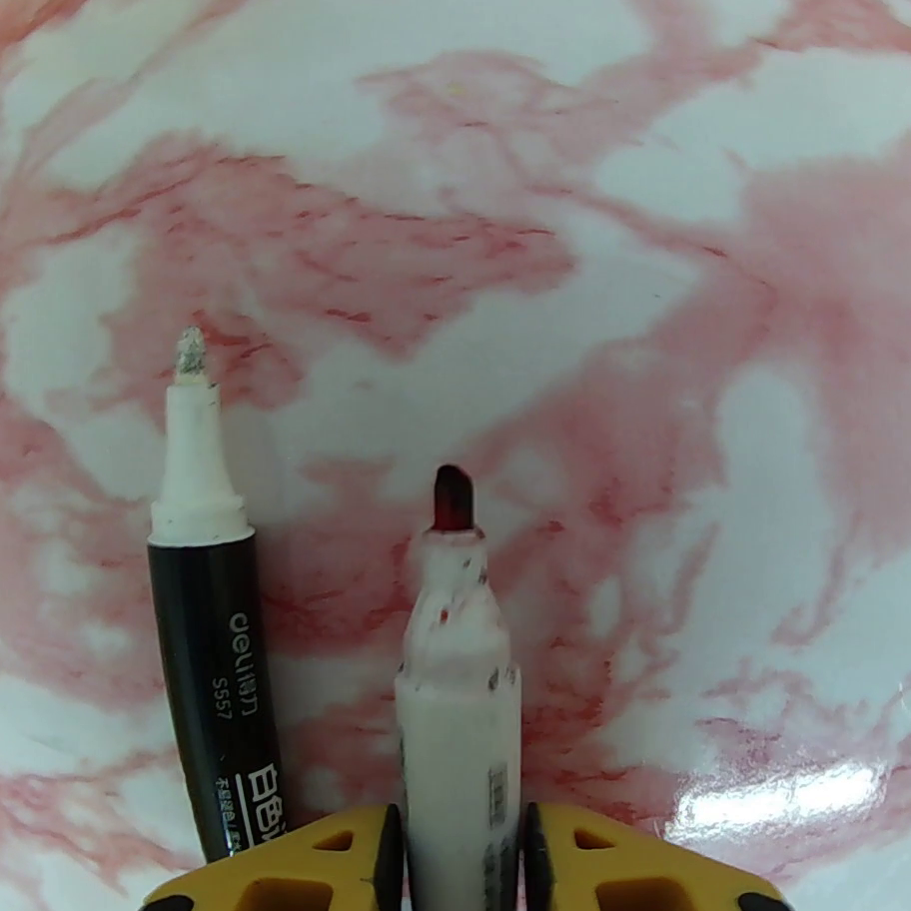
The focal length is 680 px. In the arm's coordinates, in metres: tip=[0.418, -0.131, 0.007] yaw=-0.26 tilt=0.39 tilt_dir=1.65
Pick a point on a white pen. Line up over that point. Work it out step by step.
White pen: at (459, 722)
Where the gripper would land: (425, 808)
Gap right in the image ≈ 0.006 m
Gap up in the image ≈ 0.022 m
Image right, in the arm's axes = (cos(yaw), sin(yaw)) = (cos(-0.26), sin(-0.26)) = (0.966, -0.257)
Image up, in the arm's axes = (-sin(yaw), cos(yaw)) = (0.257, 0.966)
Move = gap right * image right + gap up * image up = 0.006 * (0.966, -0.257) + 0.022 * (0.257, 0.966) = (0.011, 0.020) m
New position = tip + move = (0.418, -0.131) + (0.011, 0.020) = (0.429, -0.111) m
Distance to move = sqrt(0.011^2 + 0.020^2) = 0.023 m
Lined up before the move (within 0.02 m)? 0.023 >= 0.02, so no
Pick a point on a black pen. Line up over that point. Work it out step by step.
Black pen: at (211, 631)
Where the gripper would land: (425, 808)
Gap right in the image ≈ -0.026 m
Gap up in the image ≈ 0.030 m
Image right, in the arm's axes = (cos(yaw), sin(yaw)) = (cos(-0.26), sin(-0.26)) = (0.966, -0.257)
Image up, in the arm's axes = (-sin(yaw), cos(yaw)) = (0.257, 0.966)
Move = gap right * image right + gap up * image up = -0.026 * (0.966, -0.257) + 0.030 * (0.257, 0.966) = (-0.017, 0.036) m
New position = tip + move = (0.418, -0.131) + (-0.017, 0.036) = (0.401, -0.095) m
Distance to move = sqrt((-0.017)^2 + 0.036^2) = 0.040 m
Lined up before the move (within 0.02 m)? 0.040 >= 0.02, so no
